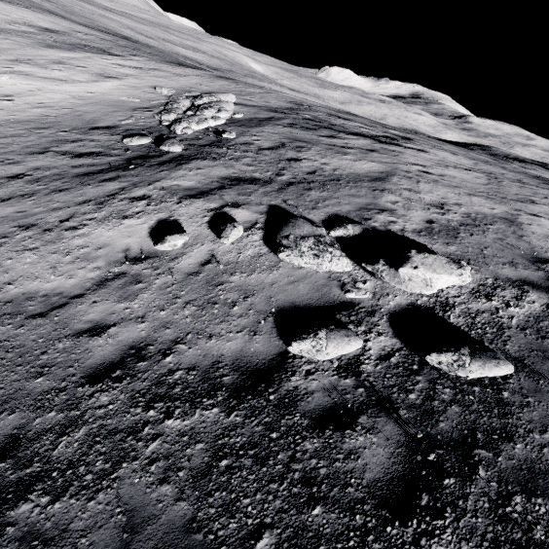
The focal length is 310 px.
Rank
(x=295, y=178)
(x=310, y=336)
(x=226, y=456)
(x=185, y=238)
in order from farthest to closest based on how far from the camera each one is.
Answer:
(x=295, y=178)
(x=185, y=238)
(x=310, y=336)
(x=226, y=456)

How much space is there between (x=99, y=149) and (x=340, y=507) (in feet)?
43.4

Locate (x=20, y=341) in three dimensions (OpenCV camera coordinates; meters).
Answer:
(-4.27, 1.12, 5.34)

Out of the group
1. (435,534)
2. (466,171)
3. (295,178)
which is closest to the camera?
(435,534)

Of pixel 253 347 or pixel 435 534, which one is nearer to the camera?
pixel 435 534

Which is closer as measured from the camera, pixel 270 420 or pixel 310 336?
pixel 270 420

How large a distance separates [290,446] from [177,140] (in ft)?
35.8

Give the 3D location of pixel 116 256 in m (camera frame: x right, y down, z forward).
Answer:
(-3.49, -0.41, 6.94)

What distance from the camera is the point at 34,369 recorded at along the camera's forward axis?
4.86 meters

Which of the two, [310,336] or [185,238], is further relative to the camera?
[185,238]

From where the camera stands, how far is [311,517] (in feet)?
10.4

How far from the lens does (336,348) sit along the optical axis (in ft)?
15.5

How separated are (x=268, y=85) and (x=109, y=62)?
214 feet

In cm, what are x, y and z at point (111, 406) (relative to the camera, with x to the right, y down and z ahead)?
(-222, 179, 429)

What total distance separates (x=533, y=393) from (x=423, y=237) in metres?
4.18

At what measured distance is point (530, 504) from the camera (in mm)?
3150

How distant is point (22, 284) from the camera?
6.50 meters

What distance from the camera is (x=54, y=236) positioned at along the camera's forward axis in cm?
757

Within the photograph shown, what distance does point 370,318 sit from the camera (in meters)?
5.31

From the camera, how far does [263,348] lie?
487cm

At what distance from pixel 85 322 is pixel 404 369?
5.42 meters

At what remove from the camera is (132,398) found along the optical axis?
172 inches

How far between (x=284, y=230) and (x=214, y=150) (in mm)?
5854
